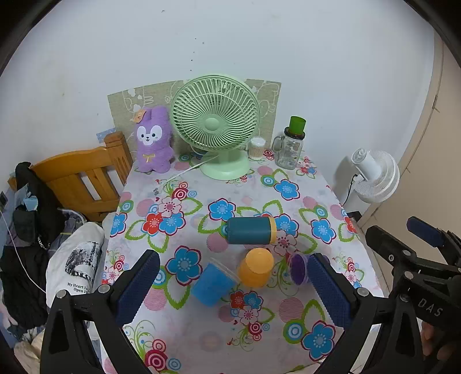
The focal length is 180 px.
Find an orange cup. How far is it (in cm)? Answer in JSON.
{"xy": [255, 268], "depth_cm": 29.5}
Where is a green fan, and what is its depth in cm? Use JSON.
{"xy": [215, 114], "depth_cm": 35.5}
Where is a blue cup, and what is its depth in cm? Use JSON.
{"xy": [216, 279], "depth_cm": 29.5}
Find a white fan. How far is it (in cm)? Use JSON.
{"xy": [378, 168], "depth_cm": 62.1}
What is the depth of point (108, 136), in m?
0.483
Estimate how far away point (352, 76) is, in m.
0.463
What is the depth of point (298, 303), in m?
0.316
